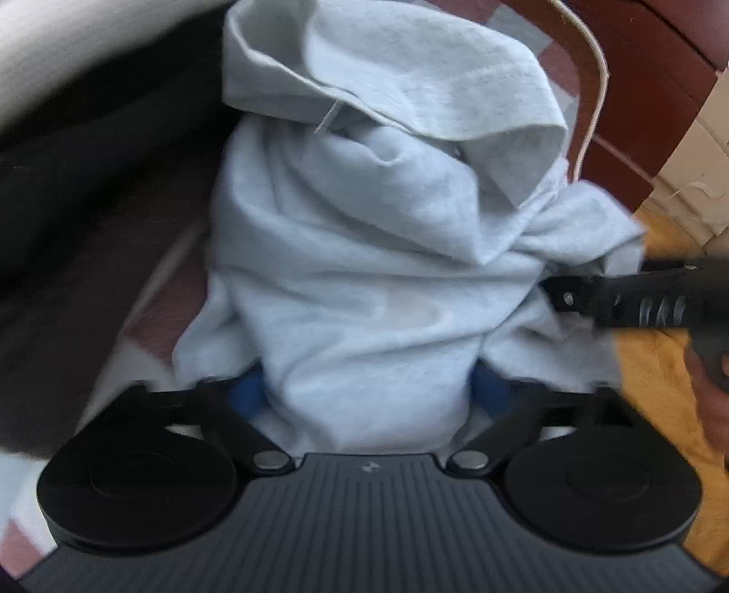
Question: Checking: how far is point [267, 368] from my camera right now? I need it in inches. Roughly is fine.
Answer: approx. 5 in

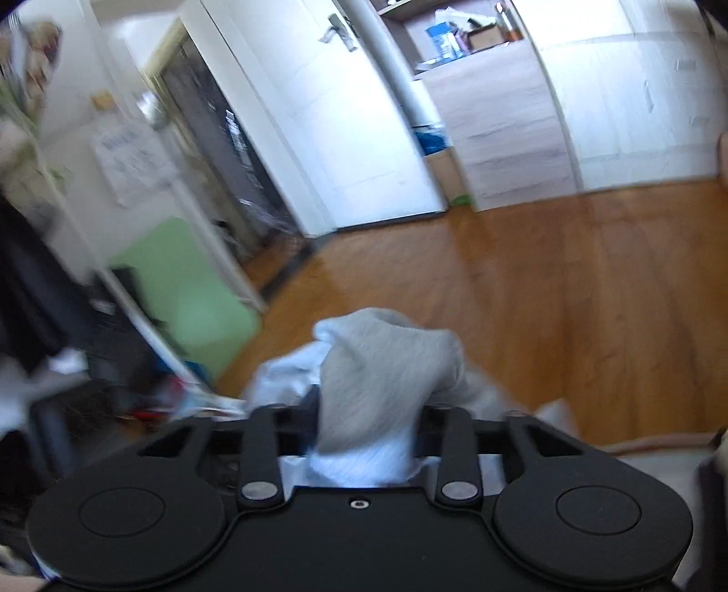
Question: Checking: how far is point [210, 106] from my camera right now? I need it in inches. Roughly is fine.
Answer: approx. 72 in

